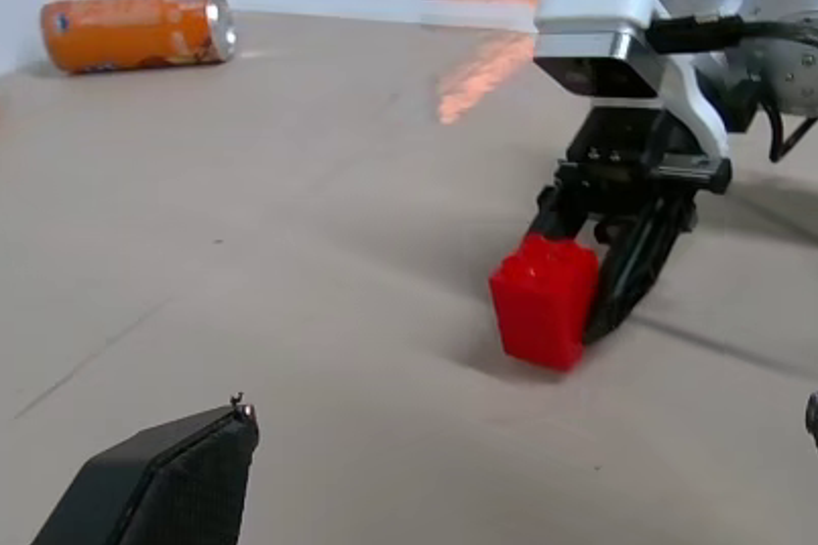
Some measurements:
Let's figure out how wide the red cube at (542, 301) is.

Approximately 3.8 cm.

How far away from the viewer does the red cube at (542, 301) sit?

Estimated at 29.3 cm.

